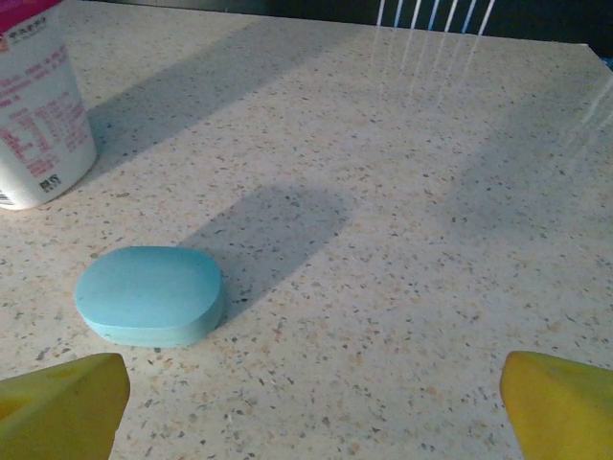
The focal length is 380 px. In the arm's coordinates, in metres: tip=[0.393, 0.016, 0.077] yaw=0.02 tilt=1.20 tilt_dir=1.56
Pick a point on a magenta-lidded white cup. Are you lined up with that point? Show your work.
Magenta-lidded white cup: pixel (38, 105)
Where the gripper would land if it went straight down: (300, 441)
Offset right in the picture ≈ -0.130 m
Offset up in the picture ≈ 0.129 m
Picture right, in the arm's axes = (cos(yaw), sin(yaw)) = (cos(0.02), sin(0.02)) = (1.000, 0.020)
Picture up, in the arm's axes = (-sin(yaw), cos(yaw)) = (-0.020, 1.000)
Move = offset right · picture right + offset up · picture up = -0.130 · (1.000, 0.020) + 0.129 · (-0.020, 1.000) = (-0.133, 0.126) m
Goal = tip + move = (0.393, 0.016) + (-0.133, 0.126) = (0.260, 0.142) m
Distance to move = √((-0.133)² + 0.126²) = 0.183 m
Lined up (within 0.02 m)? 0.183 ≥ 0.02, so no
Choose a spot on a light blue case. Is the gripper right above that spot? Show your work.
Light blue case: pixel (150, 293)
Where the gripper would land if it went straight down: (300, 441)
Offset right in the picture ≈ -0.062 m
Offset up in the picture ≈ 0.046 m
Picture right, in the arm's axes = (cos(yaw), sin(yaw)) = (cos(0.02), sin(0.02)) = (1.000, 0.020)
Picture up, in the arm's axes = (-sin(yaw), cos(yaw)) = (-0.020, 1.000)
Move = offset right · picture right + offset up · picture up = -0.062 · (1.000, 0.020) + 0.046 · (-0.020, 1.000) = (-0.063, 0.045) m
Goal = tip + move = (0.393, 0.016) + (-0.063, 0.045) = (0.330, 0.061) m
Distance to move = √((-0.063)² + 0.045²) = 0.077 m
Lined up (within 0.02 m)? 0.077 ≥ 0.02, so no
